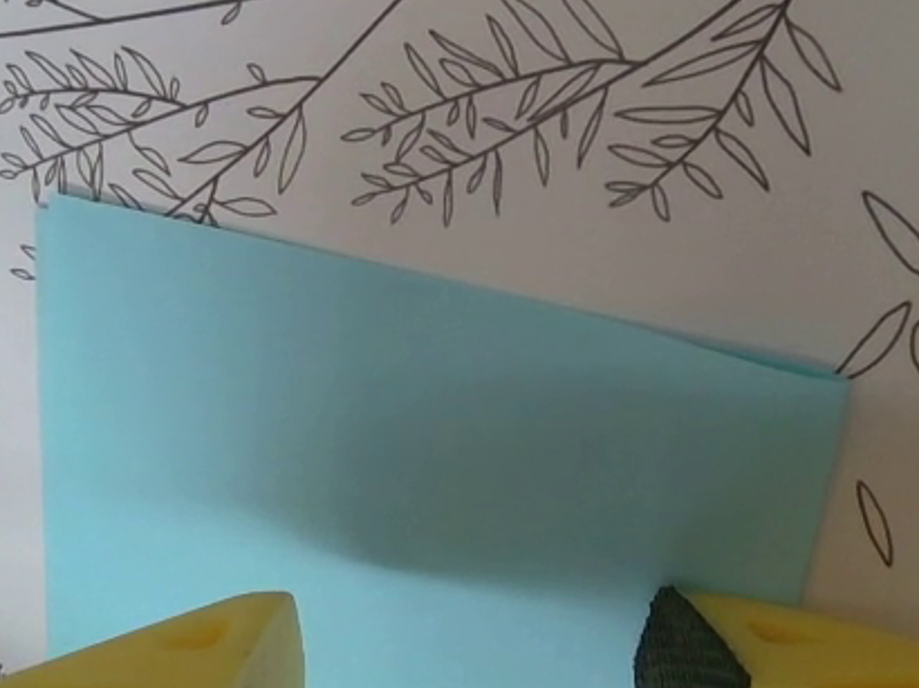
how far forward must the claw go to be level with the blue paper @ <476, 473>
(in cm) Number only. 0.9
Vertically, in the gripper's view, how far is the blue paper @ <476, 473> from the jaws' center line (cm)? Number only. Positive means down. -1.3
